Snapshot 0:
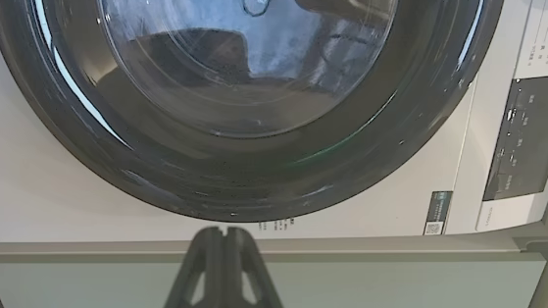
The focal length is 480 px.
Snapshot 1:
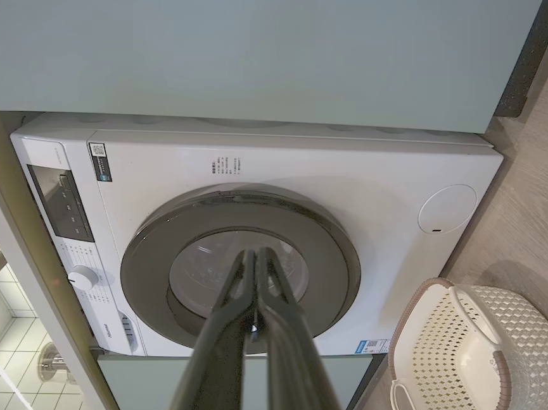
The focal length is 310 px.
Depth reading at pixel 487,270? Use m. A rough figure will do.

0.63 m

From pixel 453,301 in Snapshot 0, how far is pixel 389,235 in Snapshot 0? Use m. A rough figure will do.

0.17 m

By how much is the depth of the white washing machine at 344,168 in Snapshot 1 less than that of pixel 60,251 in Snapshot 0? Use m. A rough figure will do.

0.12 m

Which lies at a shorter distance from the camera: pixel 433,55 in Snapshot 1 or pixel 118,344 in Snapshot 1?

pixel 433,55 in Snapshot 1

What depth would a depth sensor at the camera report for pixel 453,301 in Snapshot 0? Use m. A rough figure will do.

0.69 m

